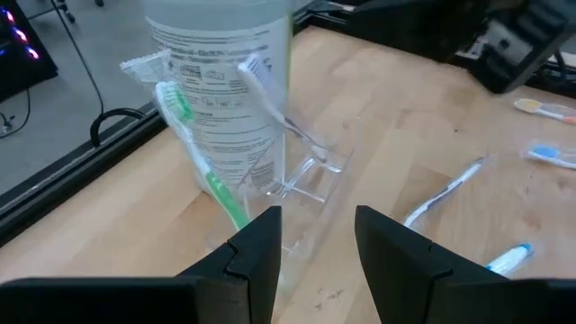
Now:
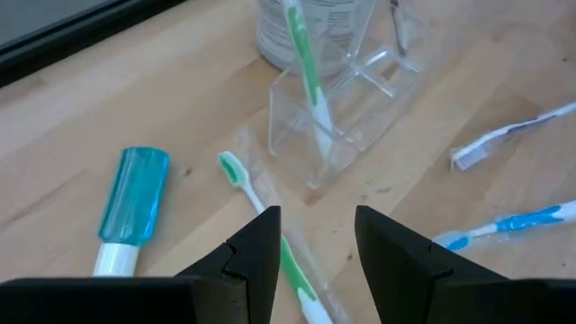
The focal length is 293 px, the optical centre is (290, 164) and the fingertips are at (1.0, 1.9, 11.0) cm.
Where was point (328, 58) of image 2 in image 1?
[260, 184]
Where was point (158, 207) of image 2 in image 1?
out of view
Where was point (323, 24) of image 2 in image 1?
[246, 163]
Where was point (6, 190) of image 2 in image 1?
out of view
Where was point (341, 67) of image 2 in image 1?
[274, 187]
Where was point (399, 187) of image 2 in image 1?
[348, 288]
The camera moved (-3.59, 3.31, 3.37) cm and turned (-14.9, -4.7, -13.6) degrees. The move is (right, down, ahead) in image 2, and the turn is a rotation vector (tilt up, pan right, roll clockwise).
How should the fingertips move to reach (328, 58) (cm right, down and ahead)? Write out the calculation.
Same point in image 1: (260, 184)
Lens distortion: small
Corrected for the turn = (260, 184) rotated by (14.9, 4.7, 13.6) degrees = (289, 103)
Disparity in y = 103 - 58 = 45 px
Pixels from centre = 103 - 164 = -61 px
Depth = (focal length × move down - pixels from centre × move ahead) / disparity = (293 × 3.31 - (-61) × 3.37) / 45 = (969.83 - (-205.57)) / 45 = 1175.4 / 45 = 26.1 cm
Right of the camera = (x - centre x) × depth / focal length = (328 - 290) × 26.1 / 293 = 3.4 cm
Down from the camera = (y - centre y) × depth / focal length = (58 - 164) × 26.1 / 293 = -9.4 cm
From the fingertips = (right, down, depth) - fingertips = (3.4, -9.4, 26.1) - (1.0, 1.9, 11.0) = (2.4, -11.3, 15.1) cm
Would the fingertips close on that exact spot? no
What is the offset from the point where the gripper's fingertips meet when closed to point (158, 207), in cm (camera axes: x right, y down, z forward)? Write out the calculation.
Same point in image 1: out of view, so can't triangulate
Estimated depth ≈ 20.4 cm
Right of the camera = (x - centre x) × depth / focal length = (158 - 290) × 20.4 / 293 = -9.2 cm
Down from the camera = (y - centre y) × depth / focal length = (207 - 164) × 20.4 / 293 = 3.0 cm
From the fingertips = (right, down, depth) - fingertips = (-9.2, 3.0, 20.4) - (1.0, 1.9, 11.0) = (-10.2, 1.1, 9.4) cm
Would the fingertips close on that exact spot? no
